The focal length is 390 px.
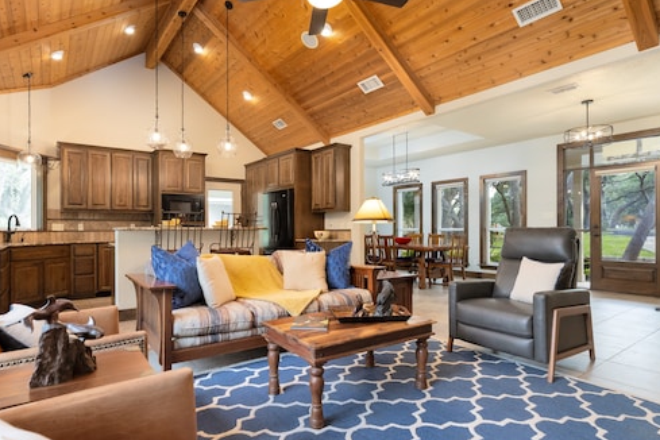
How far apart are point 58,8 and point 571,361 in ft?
19.9

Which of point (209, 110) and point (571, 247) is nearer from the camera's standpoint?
point (571, 247)

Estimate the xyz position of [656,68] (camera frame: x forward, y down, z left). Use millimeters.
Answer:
(4615, -1626, -3479)

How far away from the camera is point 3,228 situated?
526 cm

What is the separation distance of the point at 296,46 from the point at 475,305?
14.0 feet

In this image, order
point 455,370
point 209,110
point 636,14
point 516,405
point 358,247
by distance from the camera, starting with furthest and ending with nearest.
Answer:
point 209,110, point 358,247, point 636,14, point 455,370, point 516,405

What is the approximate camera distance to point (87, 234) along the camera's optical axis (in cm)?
617

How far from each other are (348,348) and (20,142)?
6158 millimetres

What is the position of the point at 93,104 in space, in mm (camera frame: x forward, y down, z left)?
(6331, -1990, 4087)

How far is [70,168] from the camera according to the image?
5.86 metres

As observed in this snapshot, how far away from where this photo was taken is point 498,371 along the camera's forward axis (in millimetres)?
2904

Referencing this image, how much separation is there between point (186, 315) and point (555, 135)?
7.21m

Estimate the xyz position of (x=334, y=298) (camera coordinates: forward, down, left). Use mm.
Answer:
(3357, 689, -21)

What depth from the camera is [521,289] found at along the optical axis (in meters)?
3.35

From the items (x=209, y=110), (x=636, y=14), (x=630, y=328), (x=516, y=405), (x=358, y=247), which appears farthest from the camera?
(x=209, y=110)

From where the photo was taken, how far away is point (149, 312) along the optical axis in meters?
2.93

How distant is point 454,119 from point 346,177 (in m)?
1.86

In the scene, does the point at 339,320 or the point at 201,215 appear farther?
the point at 201,215

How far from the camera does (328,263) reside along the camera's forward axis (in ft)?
12.4

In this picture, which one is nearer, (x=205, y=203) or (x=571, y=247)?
(x=571, y=247)

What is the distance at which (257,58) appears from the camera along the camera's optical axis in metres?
6.19

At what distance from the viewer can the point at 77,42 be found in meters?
5.00

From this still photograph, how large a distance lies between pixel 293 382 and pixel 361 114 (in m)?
4.62
